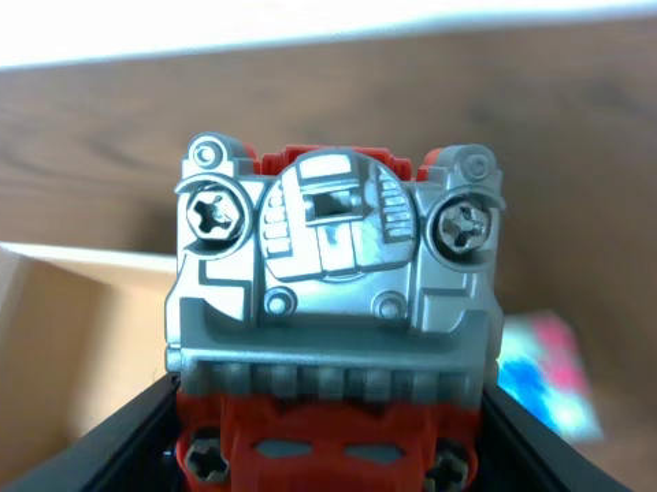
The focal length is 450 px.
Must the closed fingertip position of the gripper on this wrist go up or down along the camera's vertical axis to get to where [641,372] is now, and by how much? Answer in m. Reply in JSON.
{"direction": "down", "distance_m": 0.045}

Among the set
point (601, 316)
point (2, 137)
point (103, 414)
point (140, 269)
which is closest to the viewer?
point (140, 269)

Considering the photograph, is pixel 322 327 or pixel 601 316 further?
pixel 601 316

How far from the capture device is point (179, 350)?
0.227 ft

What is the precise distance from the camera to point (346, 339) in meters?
0.071

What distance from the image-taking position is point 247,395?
70 millimetres

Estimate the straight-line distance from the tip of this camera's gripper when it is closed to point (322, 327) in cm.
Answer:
3.1

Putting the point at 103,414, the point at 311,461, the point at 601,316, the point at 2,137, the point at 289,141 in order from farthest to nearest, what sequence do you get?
the point at 2,137 > the point at 289,141 > the point at 103,414 > the point at 601,316 > the point at 311,461

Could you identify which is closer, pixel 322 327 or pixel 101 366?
pixel 322 327

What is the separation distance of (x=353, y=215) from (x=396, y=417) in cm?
3.2

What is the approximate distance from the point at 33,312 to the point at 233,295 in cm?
26.6

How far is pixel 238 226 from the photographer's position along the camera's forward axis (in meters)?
0.071

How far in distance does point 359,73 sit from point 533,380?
0.281m

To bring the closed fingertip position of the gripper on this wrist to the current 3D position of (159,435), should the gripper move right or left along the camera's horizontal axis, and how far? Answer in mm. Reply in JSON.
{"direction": "left", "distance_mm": 30}

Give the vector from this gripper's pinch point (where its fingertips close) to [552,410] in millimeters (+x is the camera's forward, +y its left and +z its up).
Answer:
(133, -116, -50)

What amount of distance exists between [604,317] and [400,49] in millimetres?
266

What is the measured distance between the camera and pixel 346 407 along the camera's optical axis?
70 millimetres

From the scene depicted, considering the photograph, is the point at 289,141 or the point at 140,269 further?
the point at 289,141

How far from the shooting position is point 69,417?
0.309 m

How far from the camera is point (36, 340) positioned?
278 millimetres

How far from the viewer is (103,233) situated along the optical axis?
38.0 cm

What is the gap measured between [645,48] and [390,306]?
0.400 m

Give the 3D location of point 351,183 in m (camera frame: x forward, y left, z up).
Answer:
(0.069, -0.004, 0.010)

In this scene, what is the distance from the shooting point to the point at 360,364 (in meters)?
0.067

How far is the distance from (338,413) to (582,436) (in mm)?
266

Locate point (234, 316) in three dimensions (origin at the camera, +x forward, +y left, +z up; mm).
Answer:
(71, 15, -11)

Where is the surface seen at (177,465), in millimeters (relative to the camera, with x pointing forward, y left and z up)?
(87, 30, -44)
